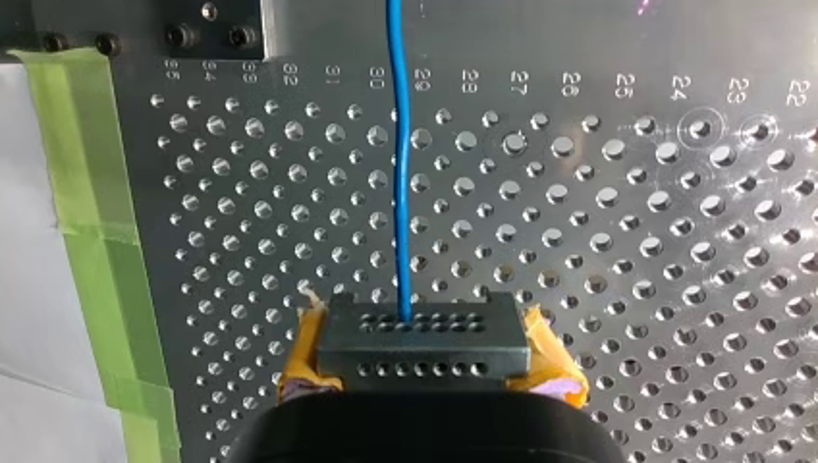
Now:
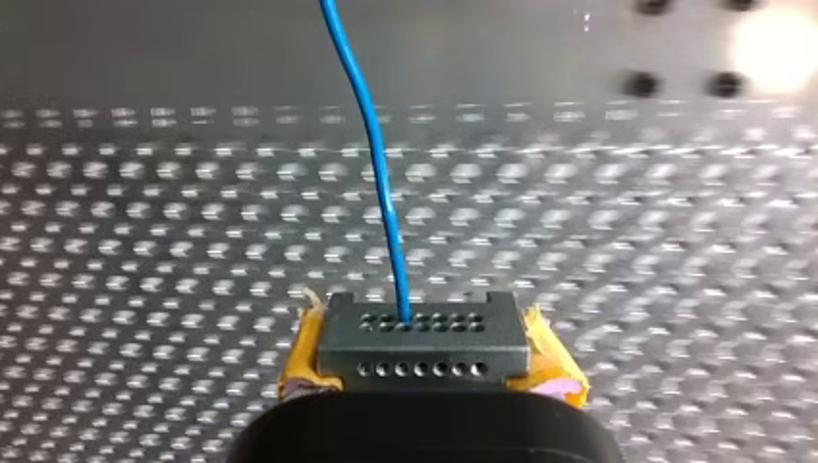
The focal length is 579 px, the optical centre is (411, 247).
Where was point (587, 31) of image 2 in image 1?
out of view
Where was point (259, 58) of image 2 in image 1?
out of view
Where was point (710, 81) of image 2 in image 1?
out of view
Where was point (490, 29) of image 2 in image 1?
out of view
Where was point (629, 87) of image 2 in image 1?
out of view
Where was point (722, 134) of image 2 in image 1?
out of view
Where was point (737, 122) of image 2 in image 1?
out of view
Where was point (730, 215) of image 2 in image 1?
out of view
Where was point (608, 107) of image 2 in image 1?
out of view
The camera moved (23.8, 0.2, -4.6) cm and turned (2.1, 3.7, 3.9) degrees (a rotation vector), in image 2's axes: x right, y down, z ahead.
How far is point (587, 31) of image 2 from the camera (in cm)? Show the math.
Match in image 1: out of view, so can't triangulate
Depth ≈ 22.3 cm
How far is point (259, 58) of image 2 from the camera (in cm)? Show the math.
Match in image 1: out of view, so can't triangulate
Depth ≈ 24.9 cm
